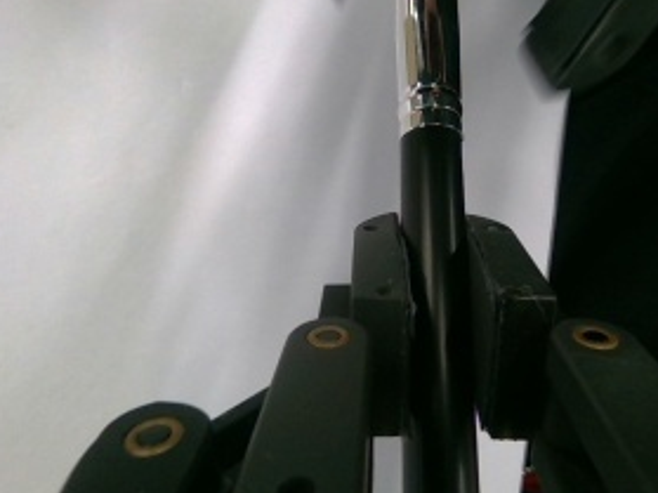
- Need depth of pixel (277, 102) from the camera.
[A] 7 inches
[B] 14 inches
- A
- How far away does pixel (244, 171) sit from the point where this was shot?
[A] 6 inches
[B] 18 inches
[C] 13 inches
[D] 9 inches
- A
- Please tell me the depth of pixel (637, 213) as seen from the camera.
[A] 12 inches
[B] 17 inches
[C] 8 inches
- C
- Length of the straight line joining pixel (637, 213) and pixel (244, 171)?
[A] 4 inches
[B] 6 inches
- B
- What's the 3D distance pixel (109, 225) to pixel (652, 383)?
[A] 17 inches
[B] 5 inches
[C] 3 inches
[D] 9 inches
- B
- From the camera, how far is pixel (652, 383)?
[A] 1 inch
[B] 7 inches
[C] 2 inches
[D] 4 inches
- C
